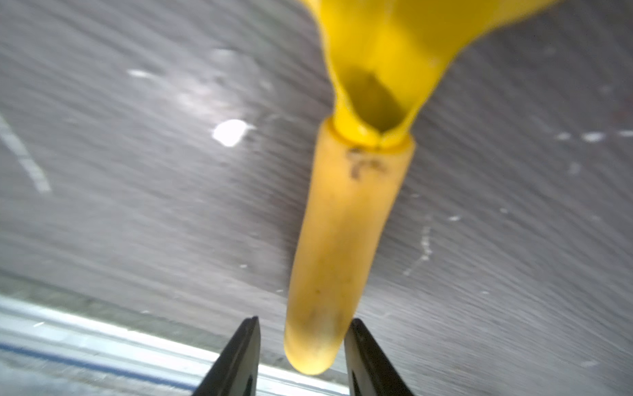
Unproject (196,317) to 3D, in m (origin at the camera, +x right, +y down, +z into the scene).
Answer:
(-0.064, 0.059, 0.119)

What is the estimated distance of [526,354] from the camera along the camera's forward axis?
134 mm

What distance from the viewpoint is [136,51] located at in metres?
0.052

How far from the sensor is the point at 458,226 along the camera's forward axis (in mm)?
81

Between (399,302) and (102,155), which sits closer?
(102,155)

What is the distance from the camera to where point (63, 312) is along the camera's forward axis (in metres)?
0.119

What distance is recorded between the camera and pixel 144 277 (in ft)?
0.329

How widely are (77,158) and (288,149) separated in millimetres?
65

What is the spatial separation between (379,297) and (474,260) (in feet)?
0.133

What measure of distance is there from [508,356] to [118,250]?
20.7 centimetres

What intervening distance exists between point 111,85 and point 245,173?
0.125 feet

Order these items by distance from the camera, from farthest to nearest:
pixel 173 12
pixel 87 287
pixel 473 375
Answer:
pixel 473 375, pixel 87 287, pixel 173 12

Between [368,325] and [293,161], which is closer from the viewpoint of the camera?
[293,161]

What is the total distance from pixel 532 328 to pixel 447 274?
0.218ft

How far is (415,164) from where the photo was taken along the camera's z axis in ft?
0.221

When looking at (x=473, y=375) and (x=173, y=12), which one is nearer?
(x=173, y=12)

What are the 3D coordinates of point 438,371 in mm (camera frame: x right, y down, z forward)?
(78, 104, 150)

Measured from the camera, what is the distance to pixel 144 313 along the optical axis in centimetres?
11.9

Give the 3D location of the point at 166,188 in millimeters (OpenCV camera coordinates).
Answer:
(-49, -3, 73)

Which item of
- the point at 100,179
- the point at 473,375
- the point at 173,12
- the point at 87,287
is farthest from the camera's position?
the point at 473,375

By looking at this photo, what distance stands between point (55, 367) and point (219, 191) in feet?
0.705

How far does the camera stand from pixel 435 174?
0.228 ft

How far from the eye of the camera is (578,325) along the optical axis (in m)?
0.115
